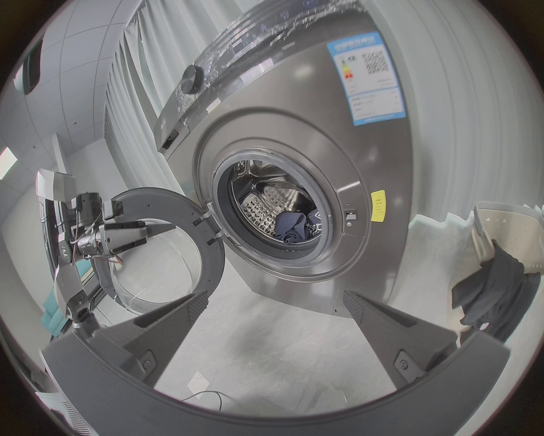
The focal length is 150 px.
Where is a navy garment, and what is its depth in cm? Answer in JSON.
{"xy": [289, 227], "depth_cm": 49.9}
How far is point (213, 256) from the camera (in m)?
0.454
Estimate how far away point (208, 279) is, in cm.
45.9
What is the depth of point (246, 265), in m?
0.541
